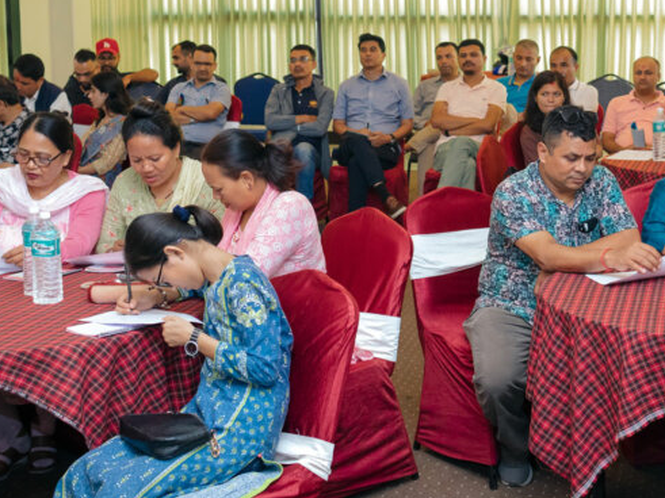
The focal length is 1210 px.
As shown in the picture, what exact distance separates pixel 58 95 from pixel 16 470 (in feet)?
15.0

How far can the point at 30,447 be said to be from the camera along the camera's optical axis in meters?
4.32

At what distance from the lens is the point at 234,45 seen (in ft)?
41.4

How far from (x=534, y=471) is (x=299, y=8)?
29.5 ft

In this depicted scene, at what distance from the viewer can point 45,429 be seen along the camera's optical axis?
4.30m

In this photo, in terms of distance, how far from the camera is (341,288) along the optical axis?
3.25 meters

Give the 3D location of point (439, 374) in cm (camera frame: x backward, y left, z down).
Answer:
(-413, -37, 43)

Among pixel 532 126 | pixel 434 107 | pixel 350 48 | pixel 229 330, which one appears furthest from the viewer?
pixel 350 48

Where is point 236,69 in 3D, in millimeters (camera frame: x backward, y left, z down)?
(-12681, 997, -1869)

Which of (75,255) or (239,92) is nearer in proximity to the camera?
(75,255)

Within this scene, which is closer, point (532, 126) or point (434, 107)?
point (532, 126)

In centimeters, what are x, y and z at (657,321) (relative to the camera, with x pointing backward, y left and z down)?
(-308, -84, 19)

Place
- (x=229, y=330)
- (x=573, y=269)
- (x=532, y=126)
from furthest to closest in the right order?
(x=532, y=126) → (x=573, y=269) → (x=229, y=330)

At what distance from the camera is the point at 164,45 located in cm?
1273

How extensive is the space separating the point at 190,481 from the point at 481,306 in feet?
4.59

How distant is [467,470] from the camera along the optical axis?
13.6 ft

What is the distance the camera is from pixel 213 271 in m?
3.22

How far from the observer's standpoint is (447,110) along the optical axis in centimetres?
852

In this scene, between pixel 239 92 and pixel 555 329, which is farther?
pixel 239 92

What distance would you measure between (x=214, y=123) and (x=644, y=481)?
5.36 m

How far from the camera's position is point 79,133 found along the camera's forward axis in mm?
8385

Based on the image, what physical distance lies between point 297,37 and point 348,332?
961 cm

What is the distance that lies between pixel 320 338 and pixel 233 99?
5.94m
